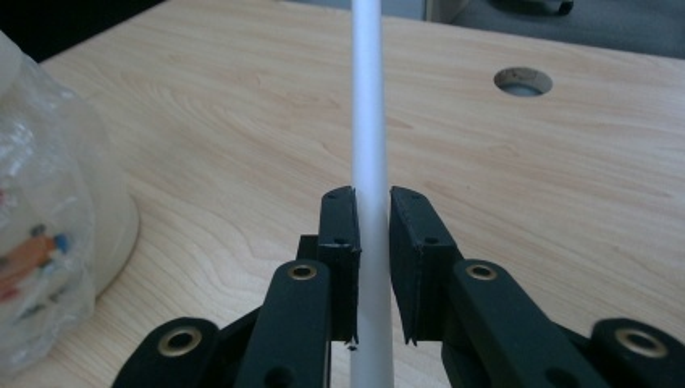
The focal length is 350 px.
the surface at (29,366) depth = 0.195m
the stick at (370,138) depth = 0.092m
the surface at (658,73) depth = 0.302m
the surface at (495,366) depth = 0.051m
